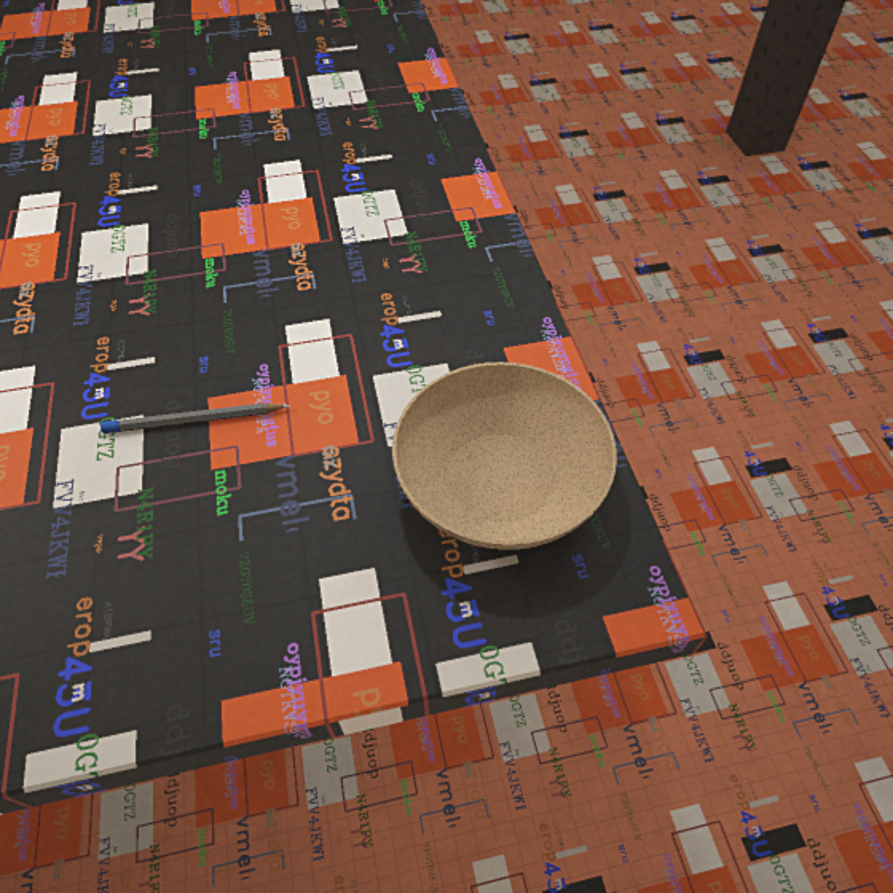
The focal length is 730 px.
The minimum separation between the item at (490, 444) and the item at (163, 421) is 9 cm.
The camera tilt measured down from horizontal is 54°.
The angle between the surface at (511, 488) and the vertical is 90°.
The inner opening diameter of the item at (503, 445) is 12 cm.
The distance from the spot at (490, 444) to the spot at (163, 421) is 21 cm.
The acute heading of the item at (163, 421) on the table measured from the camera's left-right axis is 9°.
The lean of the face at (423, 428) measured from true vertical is 43°.
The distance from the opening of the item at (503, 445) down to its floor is 3 cm.
